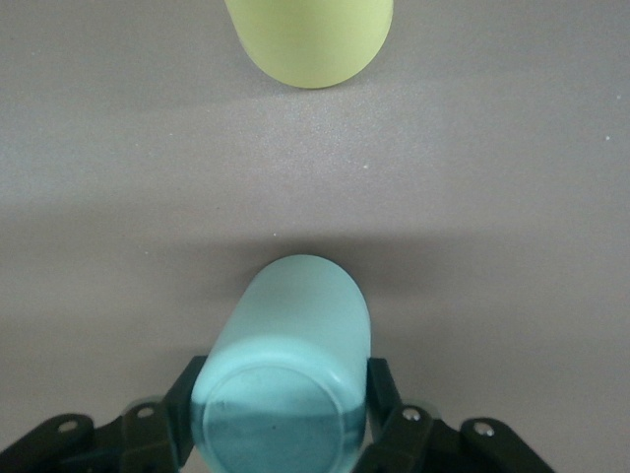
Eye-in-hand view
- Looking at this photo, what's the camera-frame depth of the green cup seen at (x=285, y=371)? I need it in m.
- The depth is 0.118 m.
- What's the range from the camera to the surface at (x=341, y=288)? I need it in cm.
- Depth: 17.2 cm.
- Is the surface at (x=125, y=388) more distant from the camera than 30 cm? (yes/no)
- no
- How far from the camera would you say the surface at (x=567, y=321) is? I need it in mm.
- That's 187 mm.
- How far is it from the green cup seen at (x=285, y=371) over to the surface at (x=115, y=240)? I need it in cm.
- About 13.2 cm apart.
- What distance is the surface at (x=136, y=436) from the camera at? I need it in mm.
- That's 103 mm.
